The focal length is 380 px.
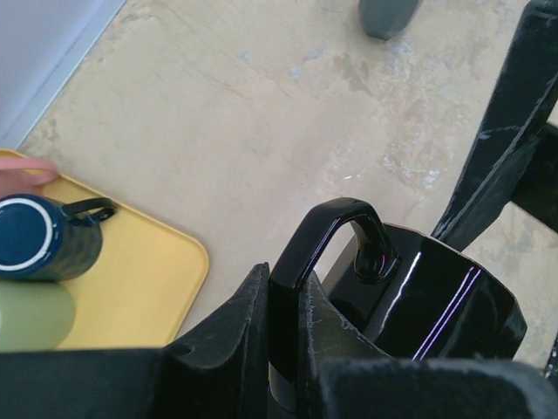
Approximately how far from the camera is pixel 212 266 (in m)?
0.457

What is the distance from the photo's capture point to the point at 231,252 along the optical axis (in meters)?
0.460

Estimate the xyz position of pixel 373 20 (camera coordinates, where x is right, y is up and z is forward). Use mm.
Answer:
(123, 244, 477)

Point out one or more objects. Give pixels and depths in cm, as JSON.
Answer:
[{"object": "navy mug", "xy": [27, 240], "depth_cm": 37.6}, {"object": "glossy black mug", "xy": [445, 305], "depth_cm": 13.6}]

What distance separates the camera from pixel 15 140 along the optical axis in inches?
19.22

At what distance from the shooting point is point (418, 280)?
0.140 m

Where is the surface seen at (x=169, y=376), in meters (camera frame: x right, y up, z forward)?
(-0.010, -0.016, 0.036)

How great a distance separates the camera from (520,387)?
31 millimetres

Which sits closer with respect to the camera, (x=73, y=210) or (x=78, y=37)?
(x=73, y=210)

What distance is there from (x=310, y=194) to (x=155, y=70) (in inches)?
10.31

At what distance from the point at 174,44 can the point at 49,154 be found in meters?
0.212

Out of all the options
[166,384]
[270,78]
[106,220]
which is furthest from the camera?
[270,78]

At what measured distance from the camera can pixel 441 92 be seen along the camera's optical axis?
500 mm

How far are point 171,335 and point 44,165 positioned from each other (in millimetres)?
238

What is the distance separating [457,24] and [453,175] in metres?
0.227

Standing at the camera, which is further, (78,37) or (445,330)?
(78,37)

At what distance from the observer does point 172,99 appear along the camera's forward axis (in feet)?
1.631

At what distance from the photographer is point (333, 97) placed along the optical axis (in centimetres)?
49.8
